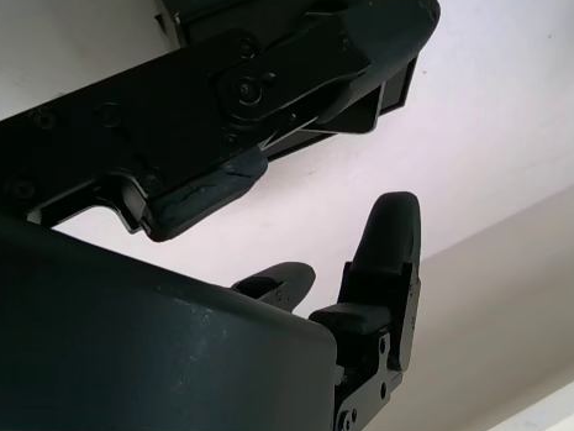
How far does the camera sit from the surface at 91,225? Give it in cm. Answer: 25.8 cm
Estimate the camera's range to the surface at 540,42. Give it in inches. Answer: 11.8 in
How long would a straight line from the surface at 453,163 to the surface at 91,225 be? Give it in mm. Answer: 303 mm
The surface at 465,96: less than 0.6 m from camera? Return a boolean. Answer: true
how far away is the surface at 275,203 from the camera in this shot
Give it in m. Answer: 0.333 m
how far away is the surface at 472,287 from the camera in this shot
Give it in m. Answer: 1.011 m
